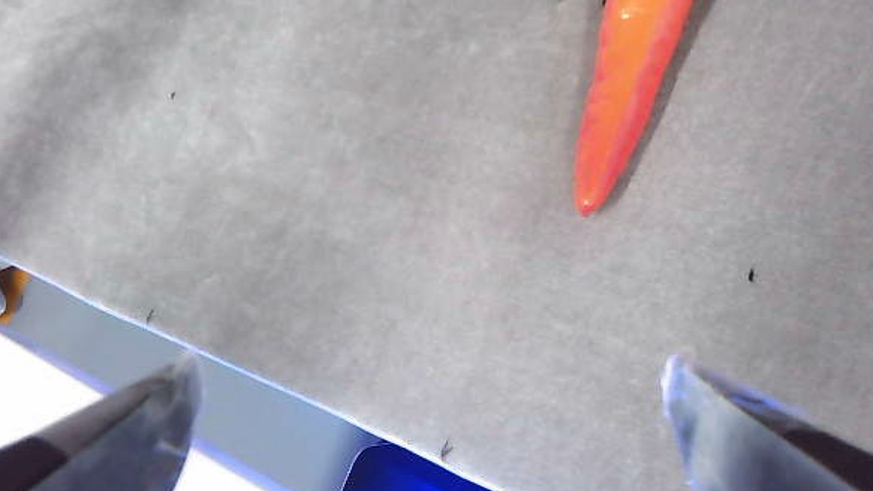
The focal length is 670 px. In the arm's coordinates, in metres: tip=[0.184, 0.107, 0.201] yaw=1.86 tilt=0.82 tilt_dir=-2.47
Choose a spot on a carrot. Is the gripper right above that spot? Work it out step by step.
Carrot: at (629, 59)
Spot straight below the gripper: (595, 450)
Offset right in the picture ≈ 0.035 m
Offset up in the picture ≈ 0.173 m
Picture right, in the arm's axes = (cos(yaw), sin(yaw)) = (cos(1.86), sin(1.86)) = (-0.285, 0.958)
Picture up, in the arm's axes = (-sin(yaw), cos(yaw)) = (-0.958, -0.285)
Move = offset right · picture right + offset up · picture up = 0.035 · (-0.285, 0.958) + 0.173 · (-0.958, -0.285) = (-0.176, -0.016) m
Goal = tip + move = (0.184, 0.107) + (-0.176, -0.016) = (0.008, 0.091) m
Distance to move = √((-0.176)² + (-0.016)²) = 0.177 m
Lined up (within 0.02 m)? 0.177 ≥ 0.02, so no
